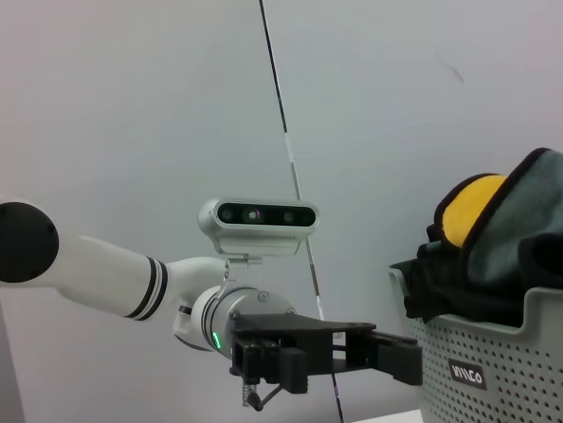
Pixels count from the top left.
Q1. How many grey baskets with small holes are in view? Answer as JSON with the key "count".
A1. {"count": 1}

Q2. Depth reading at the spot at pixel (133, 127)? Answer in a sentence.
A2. I'd say 738 mm.

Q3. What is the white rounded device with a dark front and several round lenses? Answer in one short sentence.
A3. It is a camera mounted on a robot arm.

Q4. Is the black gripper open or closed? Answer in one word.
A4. Open

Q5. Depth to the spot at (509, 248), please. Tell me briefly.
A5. Close to 468 mm.

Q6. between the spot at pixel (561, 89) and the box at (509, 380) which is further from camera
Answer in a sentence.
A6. The spot at pixel (561, 89) is deeper.

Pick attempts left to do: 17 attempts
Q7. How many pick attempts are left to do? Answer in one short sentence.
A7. There are 17 attempts left to do.

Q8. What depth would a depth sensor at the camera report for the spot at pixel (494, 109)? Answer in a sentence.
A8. It's 736 mm away.

